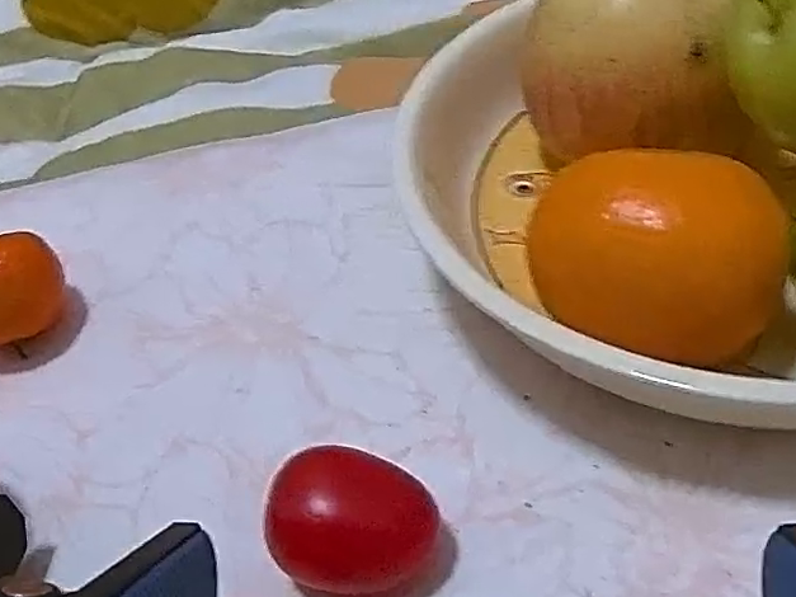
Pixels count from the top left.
Operator: What width must the gripper clear to close on the small red tomato located at (352, 525) (m)?
Robot: 0.035
Operator: From this vantage point, how far off is the small red tomato located at (352, 525) (m)?
Robot: 0.180
Operator: Guess how far the cream bowl located at (465, 100) is from the lens. (in m)
Robot: 0.278
